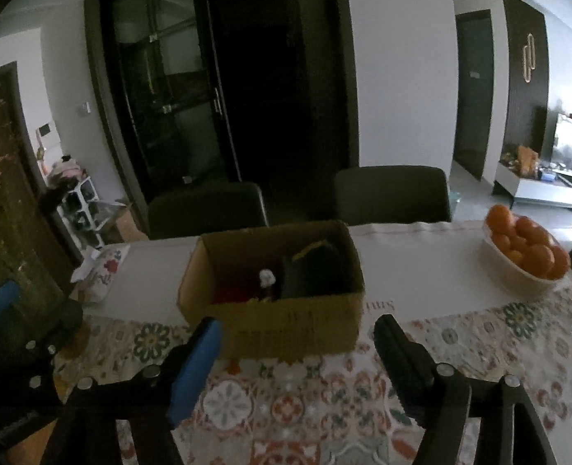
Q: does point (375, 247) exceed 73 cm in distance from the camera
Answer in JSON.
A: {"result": false}
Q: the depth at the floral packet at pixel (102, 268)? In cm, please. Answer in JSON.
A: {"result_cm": 55.5}
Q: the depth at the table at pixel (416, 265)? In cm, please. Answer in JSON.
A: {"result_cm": 49.1}
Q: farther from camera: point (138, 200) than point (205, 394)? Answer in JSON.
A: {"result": true}
